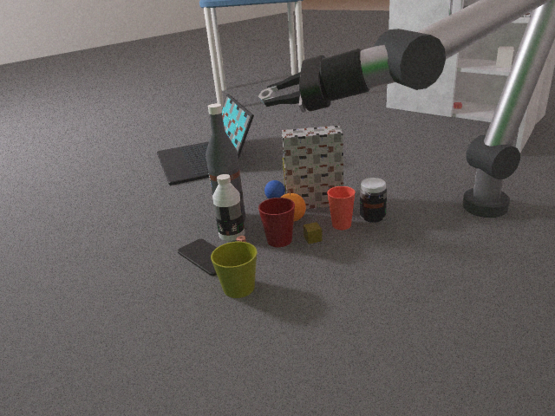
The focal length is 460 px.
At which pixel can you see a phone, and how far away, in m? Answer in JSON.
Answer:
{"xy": [199, 255], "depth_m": 1.053}

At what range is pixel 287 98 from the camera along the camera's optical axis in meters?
0.801

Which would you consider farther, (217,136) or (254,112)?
(254,112)

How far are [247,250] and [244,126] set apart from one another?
61.5 cm

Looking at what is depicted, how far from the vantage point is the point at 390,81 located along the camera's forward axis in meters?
0.749

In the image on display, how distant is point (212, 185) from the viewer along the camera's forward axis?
3.730ft

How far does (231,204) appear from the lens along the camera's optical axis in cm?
106.9

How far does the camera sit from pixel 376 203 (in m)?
1.100

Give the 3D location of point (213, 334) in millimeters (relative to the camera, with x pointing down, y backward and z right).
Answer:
(228, -834, -114)

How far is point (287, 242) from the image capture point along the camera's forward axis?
1.068 m

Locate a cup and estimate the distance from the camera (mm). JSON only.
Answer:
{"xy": [238, 276], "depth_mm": 884}

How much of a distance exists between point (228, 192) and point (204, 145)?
667 millimetres

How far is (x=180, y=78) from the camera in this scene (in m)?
2.789

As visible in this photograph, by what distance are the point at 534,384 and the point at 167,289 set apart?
68.4cm

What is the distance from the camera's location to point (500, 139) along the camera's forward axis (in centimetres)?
103.7

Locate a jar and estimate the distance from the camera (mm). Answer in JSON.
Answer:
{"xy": [373, 199], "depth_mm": 1096}

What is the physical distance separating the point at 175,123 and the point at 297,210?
105.1 centimetres

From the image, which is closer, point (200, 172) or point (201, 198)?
point (201, 198)

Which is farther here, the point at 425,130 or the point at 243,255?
the point at 425,130

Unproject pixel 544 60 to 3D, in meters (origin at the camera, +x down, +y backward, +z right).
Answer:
(-0.321, -0.972, 0.578)
